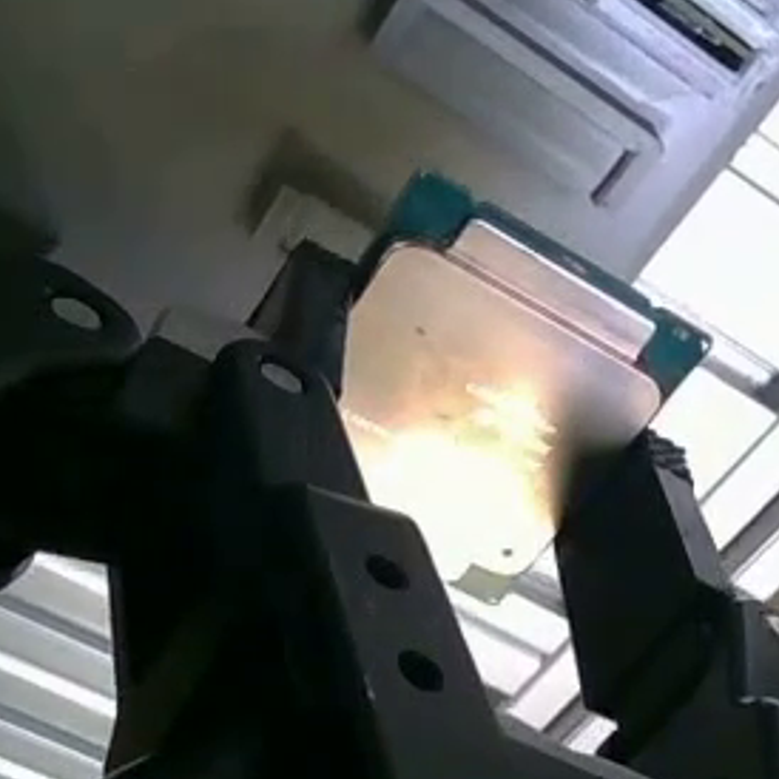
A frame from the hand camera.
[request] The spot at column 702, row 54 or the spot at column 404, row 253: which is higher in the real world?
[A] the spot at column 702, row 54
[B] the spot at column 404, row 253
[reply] [B]
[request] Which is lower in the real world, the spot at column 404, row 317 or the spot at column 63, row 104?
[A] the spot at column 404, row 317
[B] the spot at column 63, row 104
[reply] [B]
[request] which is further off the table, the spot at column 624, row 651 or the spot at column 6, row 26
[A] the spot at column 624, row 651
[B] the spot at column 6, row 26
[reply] [A]
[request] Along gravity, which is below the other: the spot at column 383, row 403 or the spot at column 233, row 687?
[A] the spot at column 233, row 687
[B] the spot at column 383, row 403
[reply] [B]
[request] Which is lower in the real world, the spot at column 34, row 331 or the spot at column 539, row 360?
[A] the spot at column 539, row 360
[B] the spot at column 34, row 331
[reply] [A]
